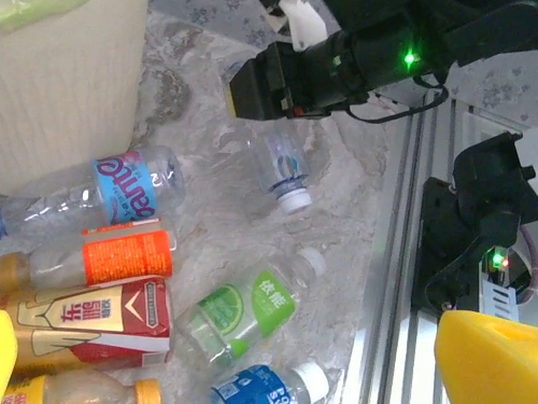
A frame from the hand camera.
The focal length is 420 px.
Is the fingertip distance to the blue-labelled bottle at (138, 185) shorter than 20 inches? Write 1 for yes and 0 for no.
1
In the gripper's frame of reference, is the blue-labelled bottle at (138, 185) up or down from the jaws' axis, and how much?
down 4.5 inches
